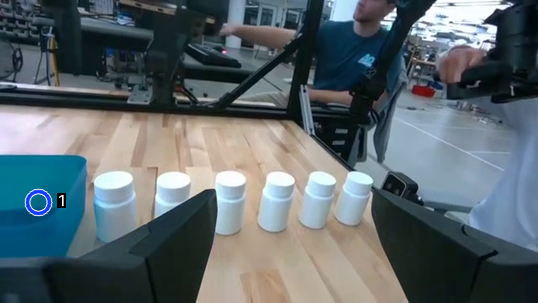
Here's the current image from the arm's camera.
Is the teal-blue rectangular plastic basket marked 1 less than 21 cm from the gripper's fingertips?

No.

